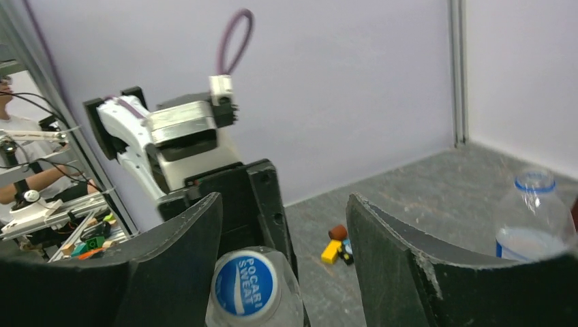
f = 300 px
Do you know how far the fingertips are from the bottle at (532, 217)?
a: 7in
b: 5in
c: 11in
=> c
please estimate depth for the cap at (245, 292)
a: 5in
b: 9in
=> a
hmm, the cap at (245, 292)... left of my hand or right?
a: right
b: left
=> b
